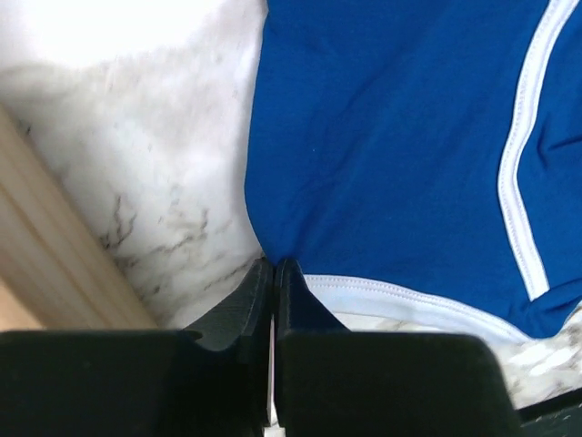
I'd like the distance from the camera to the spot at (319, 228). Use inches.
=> 5.9 inches
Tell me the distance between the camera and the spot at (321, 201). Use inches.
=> 5.7 inches
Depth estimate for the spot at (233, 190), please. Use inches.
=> 5.4 inches
